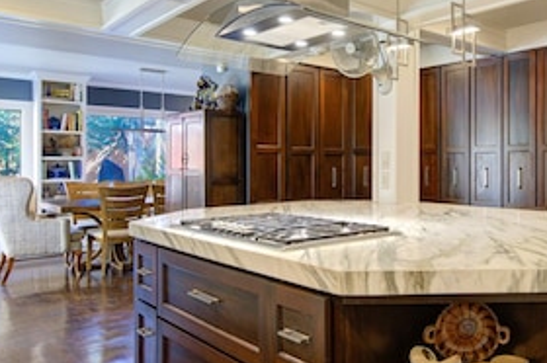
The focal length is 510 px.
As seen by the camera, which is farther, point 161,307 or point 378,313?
point 161,307

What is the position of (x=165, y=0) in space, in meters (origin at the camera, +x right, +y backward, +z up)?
(-0.69, -3.84, 1.26)

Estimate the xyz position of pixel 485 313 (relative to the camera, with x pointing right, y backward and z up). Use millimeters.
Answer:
(619, -1390, -389)

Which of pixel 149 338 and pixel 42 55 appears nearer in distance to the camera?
pixel 149 338

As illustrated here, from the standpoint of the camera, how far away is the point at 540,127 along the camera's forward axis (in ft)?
13.5

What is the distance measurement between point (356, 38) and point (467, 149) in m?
2.75

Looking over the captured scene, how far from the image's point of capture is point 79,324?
4.40 meters

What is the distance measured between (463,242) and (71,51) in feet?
16.8

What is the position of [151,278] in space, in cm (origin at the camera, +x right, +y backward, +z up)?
(-48, -245, -42)

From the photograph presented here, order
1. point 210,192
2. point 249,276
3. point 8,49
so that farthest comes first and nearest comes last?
point 8,49 > point 210,192 > point 249,276

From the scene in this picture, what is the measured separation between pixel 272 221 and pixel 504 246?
1116 mm

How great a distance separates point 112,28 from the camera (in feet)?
15.1

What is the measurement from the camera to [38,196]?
23.5ft

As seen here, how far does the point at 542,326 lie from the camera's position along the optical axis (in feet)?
4.32

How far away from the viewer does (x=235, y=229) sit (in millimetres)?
2063

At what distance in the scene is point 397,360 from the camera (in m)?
1.43

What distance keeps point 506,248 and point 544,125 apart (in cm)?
315

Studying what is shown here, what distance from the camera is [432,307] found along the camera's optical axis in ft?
4.91

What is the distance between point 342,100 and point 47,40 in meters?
2.72

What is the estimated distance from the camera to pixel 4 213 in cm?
610

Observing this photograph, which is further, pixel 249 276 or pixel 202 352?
pixel 202 352

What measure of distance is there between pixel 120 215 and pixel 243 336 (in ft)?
14.1

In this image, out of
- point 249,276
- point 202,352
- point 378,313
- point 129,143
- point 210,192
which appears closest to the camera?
point 378,313
